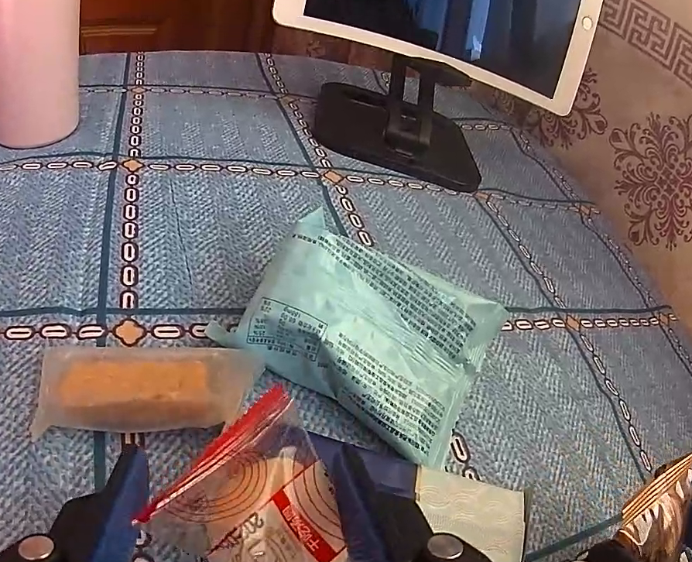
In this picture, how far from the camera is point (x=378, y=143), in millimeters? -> 354 mm.
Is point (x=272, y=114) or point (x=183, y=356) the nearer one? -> Point (x=183, y=356).
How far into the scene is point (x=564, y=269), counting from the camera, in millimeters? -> 325 mm.
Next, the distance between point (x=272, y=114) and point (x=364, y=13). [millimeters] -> 113 mm.
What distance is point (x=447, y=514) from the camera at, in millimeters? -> 145 mm.
